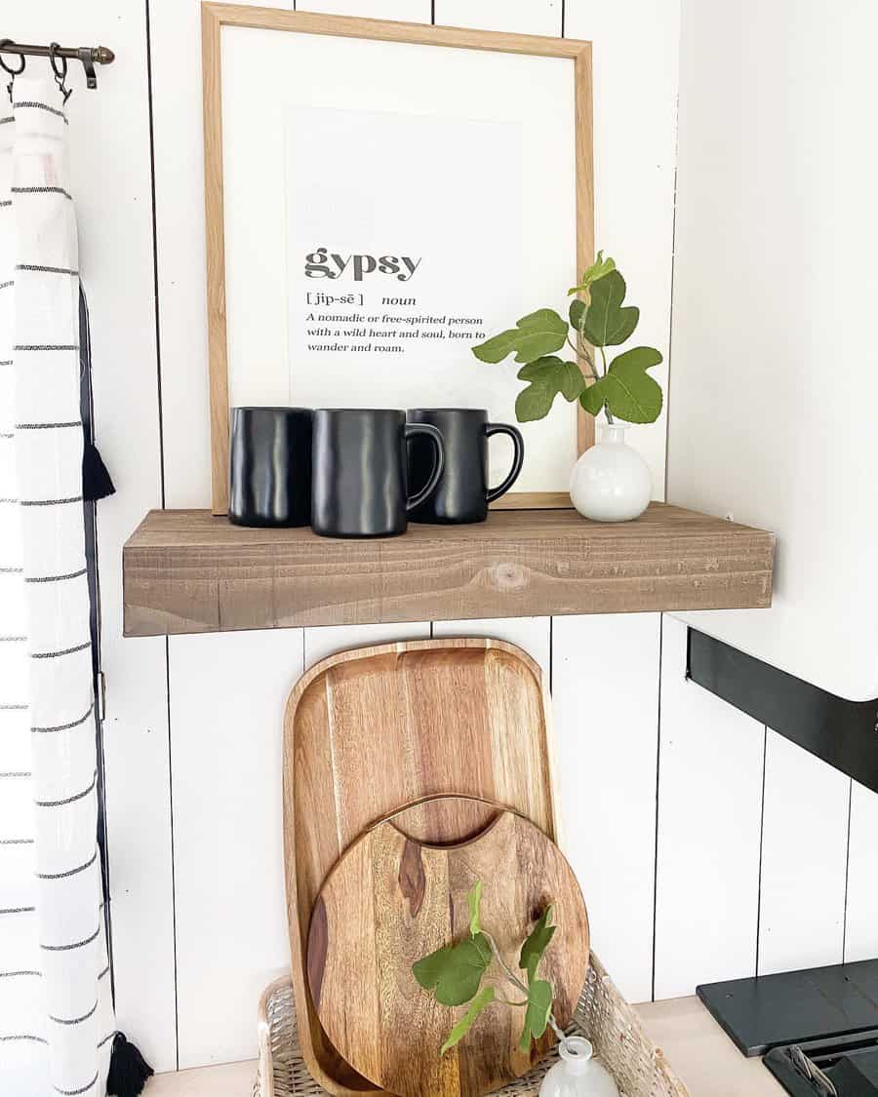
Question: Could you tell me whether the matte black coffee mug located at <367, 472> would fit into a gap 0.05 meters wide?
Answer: Nope

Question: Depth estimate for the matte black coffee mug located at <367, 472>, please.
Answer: It's 46.2 inches away.

